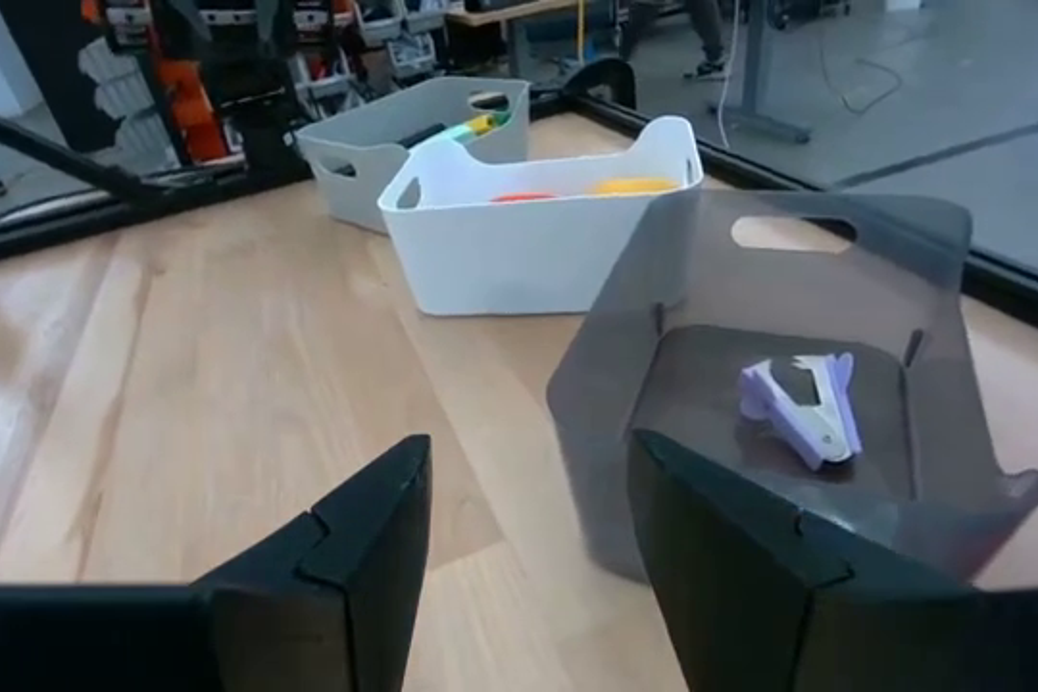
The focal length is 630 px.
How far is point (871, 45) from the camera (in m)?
3.776
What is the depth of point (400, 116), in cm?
64.0
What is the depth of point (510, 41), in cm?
256.9
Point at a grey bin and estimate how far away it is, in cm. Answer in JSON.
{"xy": [710, 306], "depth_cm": 35.4}
